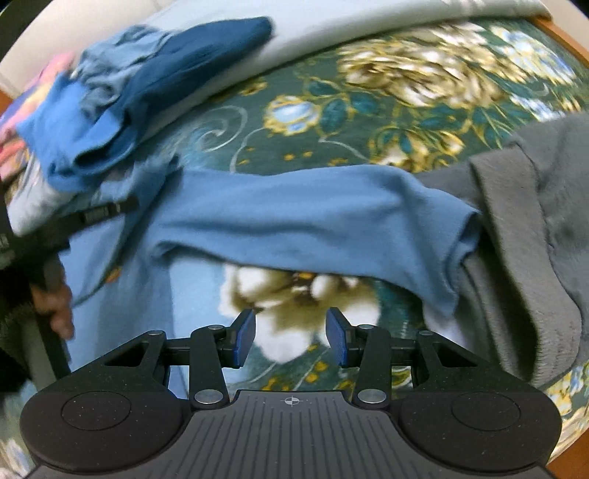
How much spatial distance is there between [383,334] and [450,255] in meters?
0.08

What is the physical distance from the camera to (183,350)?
84mm

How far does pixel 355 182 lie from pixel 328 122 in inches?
4.77

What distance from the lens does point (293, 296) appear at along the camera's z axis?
0.23m

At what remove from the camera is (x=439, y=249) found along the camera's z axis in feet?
0.48

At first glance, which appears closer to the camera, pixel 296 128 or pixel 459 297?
pixel 459 297

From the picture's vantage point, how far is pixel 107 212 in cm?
19.7

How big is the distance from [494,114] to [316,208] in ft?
0.86

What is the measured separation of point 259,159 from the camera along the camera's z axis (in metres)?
0.30

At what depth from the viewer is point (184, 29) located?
1.529 ft

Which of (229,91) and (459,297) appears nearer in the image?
(459,297)

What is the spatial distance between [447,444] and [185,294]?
0.871 ft

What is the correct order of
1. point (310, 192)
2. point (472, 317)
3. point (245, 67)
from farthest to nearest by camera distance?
point (245, 67)
point (310, 192)
point (472, 317)

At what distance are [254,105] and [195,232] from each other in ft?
0.66

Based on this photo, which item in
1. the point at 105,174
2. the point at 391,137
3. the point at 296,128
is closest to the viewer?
the point at 391,137

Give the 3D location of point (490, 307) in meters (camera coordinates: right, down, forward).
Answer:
(0.114, 0.031, 0.126)

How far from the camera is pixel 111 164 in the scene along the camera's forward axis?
1.136 ft

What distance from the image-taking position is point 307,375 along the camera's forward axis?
205 millimetres

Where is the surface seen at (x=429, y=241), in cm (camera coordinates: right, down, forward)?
(8.5, -0.7, 15.6)

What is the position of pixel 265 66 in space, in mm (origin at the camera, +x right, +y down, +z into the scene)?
(-40, -283, 348)

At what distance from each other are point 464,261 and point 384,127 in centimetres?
18.9

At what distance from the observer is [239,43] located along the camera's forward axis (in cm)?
30.7

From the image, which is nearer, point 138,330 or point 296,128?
point 138,330
